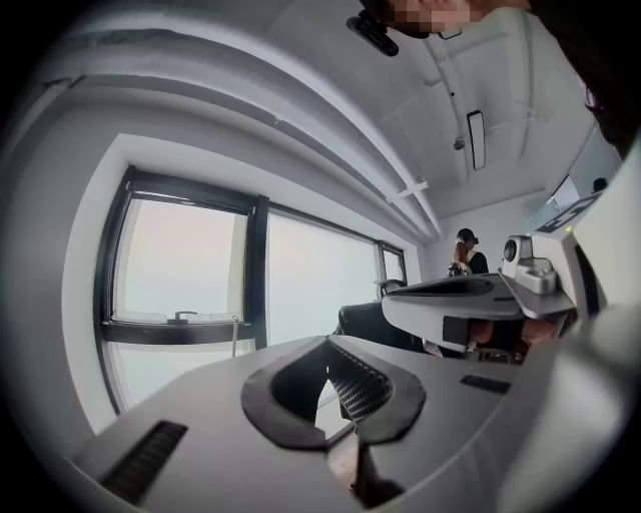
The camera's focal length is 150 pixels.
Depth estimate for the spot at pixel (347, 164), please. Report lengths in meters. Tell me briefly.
1.014 metres.
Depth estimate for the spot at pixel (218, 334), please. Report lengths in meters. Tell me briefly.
0.692 metres.
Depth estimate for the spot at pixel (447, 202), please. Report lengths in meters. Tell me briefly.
2.436 metres.
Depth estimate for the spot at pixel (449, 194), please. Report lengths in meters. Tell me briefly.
2.233 metres.
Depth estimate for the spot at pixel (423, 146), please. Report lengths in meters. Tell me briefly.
1.406 metres.
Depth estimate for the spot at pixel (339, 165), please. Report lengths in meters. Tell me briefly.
1.021 metres.
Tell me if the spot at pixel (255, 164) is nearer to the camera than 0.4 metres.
No.
